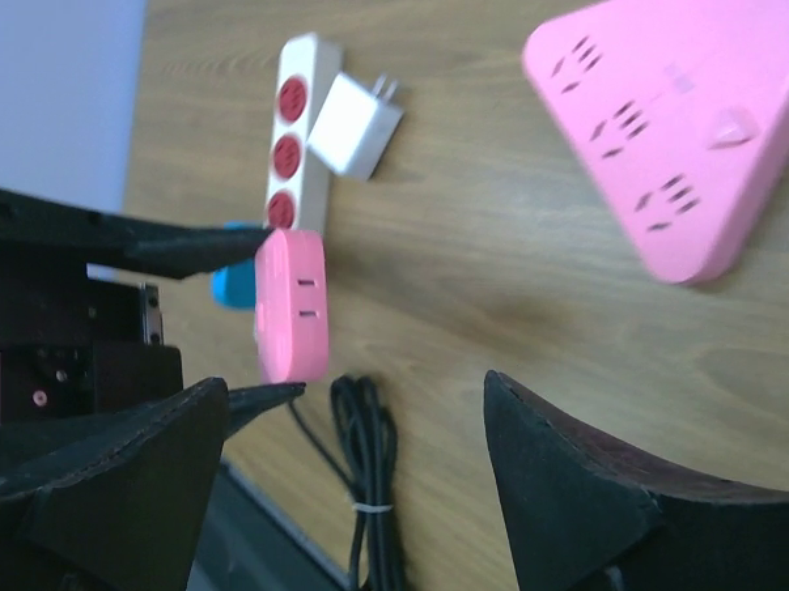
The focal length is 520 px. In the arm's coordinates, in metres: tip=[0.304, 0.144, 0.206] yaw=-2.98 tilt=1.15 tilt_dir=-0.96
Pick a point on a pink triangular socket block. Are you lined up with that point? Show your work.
Pink triangular socket block: at (665, 124)
Spot straight below the gripper: (596, 371)
Gap right in the picture ~ 0.052 m
Gap up in the picture ~ 0.106 m
Picture right, in the arm's axes = (cos(yaw), sin(yaw)) = (cos(-2.98), sin(-2.98)) = (-0.987, -0.161)
Picture up, in the arm's axes = (-sin(yaw), cos(yaw)) = (0.161, -0.987)
Move = gap right * picture right + gap up * picture up = 0.052 * (-0.987, -0.161) + 0.106 * (0.161, -0.987) = (-0.034, -0.113) m
Goal = tip + move = (0.304, 0.144) + (-0.034, -0.113) = (0.270, 0.031) m
Distance to move = sqrt((-0.034)**2 + (-0.113)**2) = 0.118 m
Lined up (within 0.02 m)? 0.118 >= 0.02, so no
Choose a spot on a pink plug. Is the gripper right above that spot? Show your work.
Pink plug: at (291, 303)
Spot straight below the gripper: (596, 371)
Gap right in the picture ~ -0.055 m
Gap up in the picture ~ 0.029 m
Picture right, in the arm's axes = (cos(yaw), sin(yaw)) = (cos(-2.98), sin(-2.98)) = (-0.987, -0.161)
Picture up, in the arm's axes = (-sin(yaw), cos(yaw)) = (0.161, -0.987)
Move = gap right * picture right + gap up * picture up = -0.055 * (-0.987, -0.161) + 0.029 * (0.161, -0.987) = (0.059, -0.020) m
Goal = tip + move = (0.304, 0.144) + (0.059, -0.020) = (0.363, 0.124) m
Distance to move = sqrt(0.059**2 + (-0.020)**2) = 0.062 m
Lined up (within 0.02 m)? 0.062 >= 0.02, so no
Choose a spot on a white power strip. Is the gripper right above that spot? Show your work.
White power strip: at (298, 124)
Spot straight below the gripper: (596, 371)
Gap right in the picture ~ -0.203 m
Gap up in the picture ~ 0.193 m
Picture right, in the arm's axes = (cos(yaw), sin(yaw)) = (cos(-2.98), sin(-2.98)) = (-0.987, -0.161)
Picture up, in the arm's axes = (-sin(yaw), cos(yaw)) = (0.161, -0.987)
Move = gap right * picture right + gap up * picture up = -0.203 * (-0.987, -0.161) + 0.193 * (0.161, -0.987) = (0.231, -0.158) m
Goal = tip + move = (0.304, 0.144) + (0.231, -0.158) = (0.535, -0.014) m
Distance to move = sqrt(0.231**2 + (-0.158)**2) = 0.280 m
Lined up (within 0.02 m)? 0.280 >= 0.02, so no
